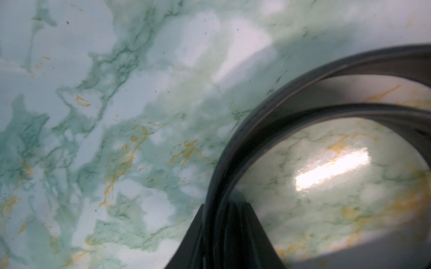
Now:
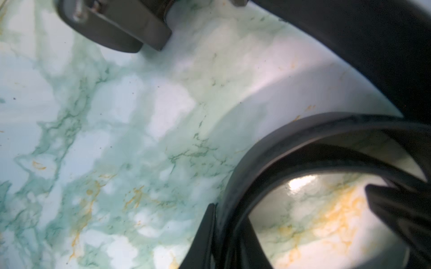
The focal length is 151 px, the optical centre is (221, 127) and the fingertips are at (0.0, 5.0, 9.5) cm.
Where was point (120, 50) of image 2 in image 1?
out of view
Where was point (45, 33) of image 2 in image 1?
out of view
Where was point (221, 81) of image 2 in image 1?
[315, 32]
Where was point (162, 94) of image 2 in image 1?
[240, 39]
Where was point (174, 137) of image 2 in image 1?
[244, 90]
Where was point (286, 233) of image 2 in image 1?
[350, 215]
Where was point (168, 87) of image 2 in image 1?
[249, 31]
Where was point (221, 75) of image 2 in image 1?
[317, 25]
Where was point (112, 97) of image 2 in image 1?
[180, 35]
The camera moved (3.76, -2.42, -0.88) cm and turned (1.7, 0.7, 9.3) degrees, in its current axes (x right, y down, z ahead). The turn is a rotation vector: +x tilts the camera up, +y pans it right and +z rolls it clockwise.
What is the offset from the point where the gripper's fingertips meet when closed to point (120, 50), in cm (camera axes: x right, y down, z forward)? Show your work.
Match in image 1: out of view, so can't triangulate
Estimated depth ≈ 7.8 cm
Right of the camera ≈ -5.2 cm
Down from the camera ≈ -3.7 cm
From the fingertips = (right, down, depth) - fingertips = (-5.2, -3.7, 7.8) - (0.0, 5.0, 9.5) = (-5.2, -8.7, -1.7) cm
Between the fingers? no
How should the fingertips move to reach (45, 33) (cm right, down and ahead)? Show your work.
Match in image 1: out of view, so can't triangulate
Estimated depth ≈ 9.5 cm
Right of the camera ≈ -11.1 cm
Down from the camera ≈ -5.5 cm
From the fingertips = (right, down, depth) - fingertips = (-11.1, -5.5, 9.5) - (0.0, 5.0, 9.5) = (-11.1, -10.5, 0.0) cm
Between the fingers? no
